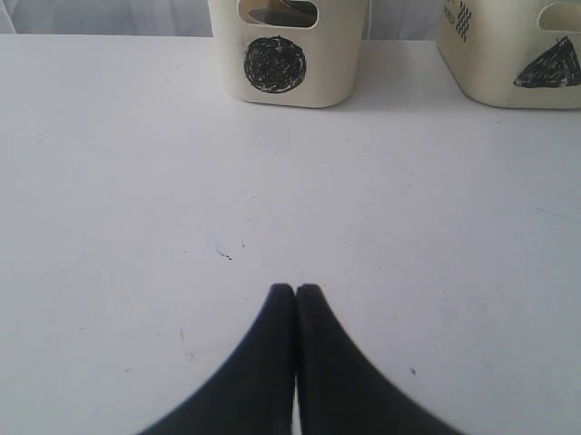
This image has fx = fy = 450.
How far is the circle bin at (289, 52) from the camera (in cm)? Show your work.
True size ~ 14.7 cm
Opposite edges: (220, 53), (358, 53)
Size in pixels = 358 - 220 = 138 px
Distance from the camera = focal length * true size / size in pixels = 450 * 14.7 / 138 = 47.9 cm
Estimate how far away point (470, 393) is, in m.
0.249
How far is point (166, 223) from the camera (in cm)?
35.4
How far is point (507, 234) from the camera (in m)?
0.354
